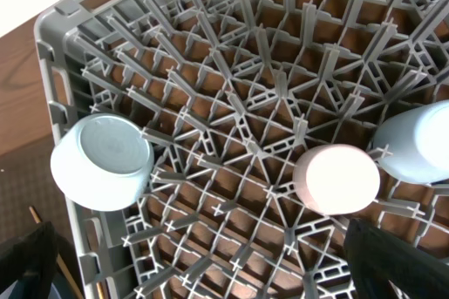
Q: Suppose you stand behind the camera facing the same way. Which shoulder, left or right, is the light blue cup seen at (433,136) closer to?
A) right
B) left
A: A
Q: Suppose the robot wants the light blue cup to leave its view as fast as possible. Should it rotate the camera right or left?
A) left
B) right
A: A
